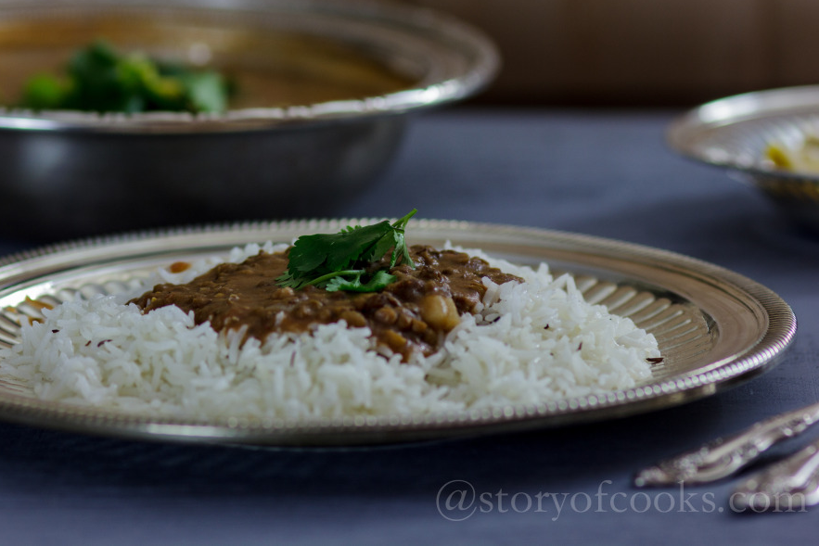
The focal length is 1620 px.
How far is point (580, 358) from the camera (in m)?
0.423
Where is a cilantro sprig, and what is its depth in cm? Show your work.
Position in the image: (127, 84)
Opposite edges: (26, 82), (233, 86)
Apparent size = sqrt((233 - 26)^2 + (86 - 82)^2) = 207 px
Actual size ≈ 8.3 cm
Depth = focal length * actual size / apparent size = 1620 * 8.3 / 207 = 65.0 cm
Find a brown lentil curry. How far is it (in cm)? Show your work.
Position in the image: (307, 308)
Opposite edges: (131, 302), (520, 279)
Apparent size = sqrt((520 - 131)^2 + (302 - 279)^2) = 390 px
Actual size ≈ 10.5 cm
Depth = focal length * actual size / apparent size = 1620 * 10.5 / 390 = 43.6 cm
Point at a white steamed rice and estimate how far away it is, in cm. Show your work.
Position in the image: (334, 358)
Opposite edges: (1, 362), (657, 349)
Apparent size = sqrt((657 - 1)^2 + (362 - 349)^2) = 656 px
Actual size ≈ 17.0 cm
Depth = focal length * actual size / apparent size = 1620 * 17.0 / 656 = 42.0 cm
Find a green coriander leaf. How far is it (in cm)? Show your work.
Position in the image: (345, 255)
Opposite edges: (275, 278), (403, 237)
Apparent size = sqrt((403 - 275)^2 + (278 - 237)^2) = 134 px
Actual size ≈ 3.7 cm
Depth = focal length * actual size / apparent size = 1620 * 3.7 / 134 = 44.7 cm
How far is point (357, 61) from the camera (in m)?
0.752
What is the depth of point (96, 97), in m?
0.638
